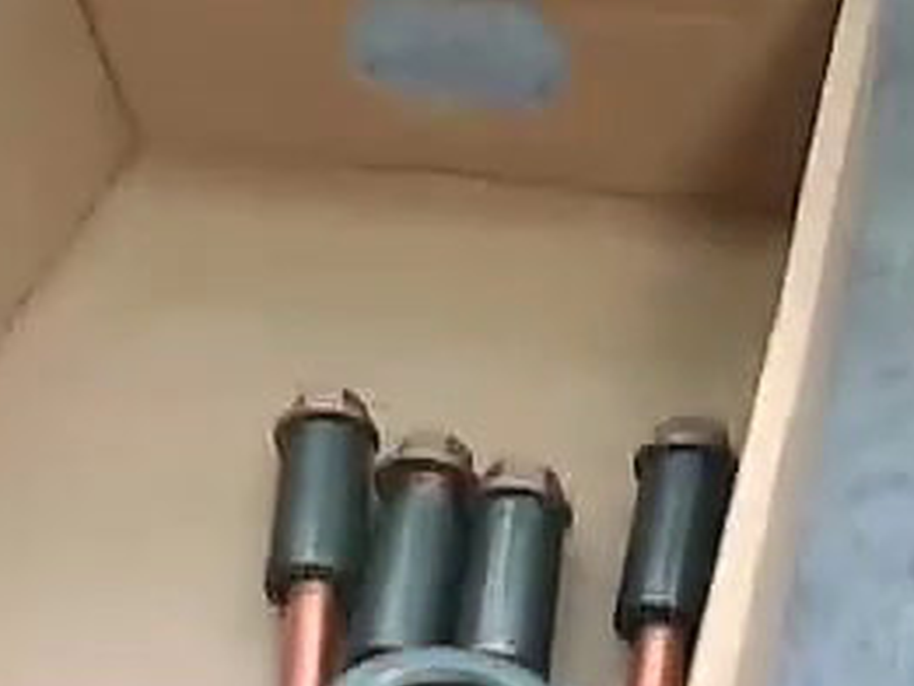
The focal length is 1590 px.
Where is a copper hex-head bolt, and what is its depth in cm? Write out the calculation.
Location: (323, 498)
Edge pixels: (271, 547), (366, 552)
Size in the image = √((366 - 271)² + (552 - 547)²) = 95 px
Real size ≈ 1.7 cm
Distance from the camera = focal length · real size / size in the image = 1590 · 1.7 / 95 = 28.5 cm
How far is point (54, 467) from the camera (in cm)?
33.0
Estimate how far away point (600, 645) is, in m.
0.29
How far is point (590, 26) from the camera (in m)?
0.33
